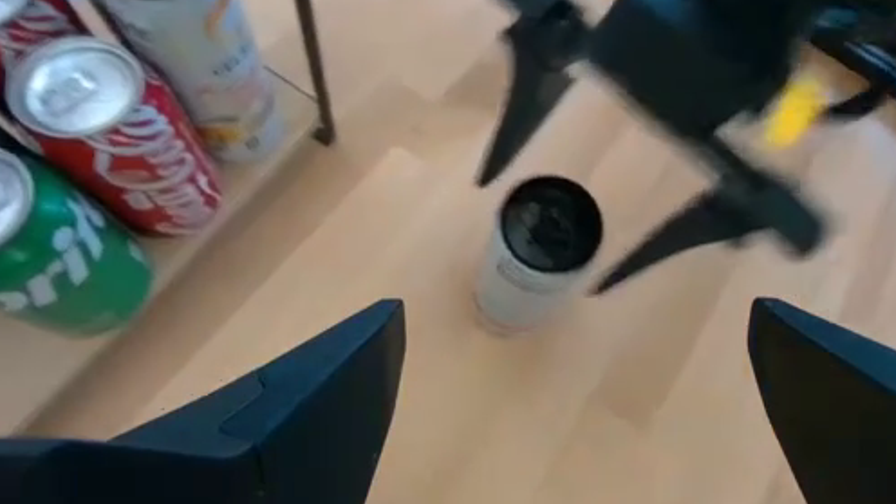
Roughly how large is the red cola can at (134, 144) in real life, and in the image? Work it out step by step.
Real size ≈ 12.4 cm
Edge pixels: (30, 56), (214, 212)
Apparent size = sqrt((214 - 30)^2 + (212 - 56)^2) = 241 px
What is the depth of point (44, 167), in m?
0.26
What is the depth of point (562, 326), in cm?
43.8
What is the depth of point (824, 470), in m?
0.08
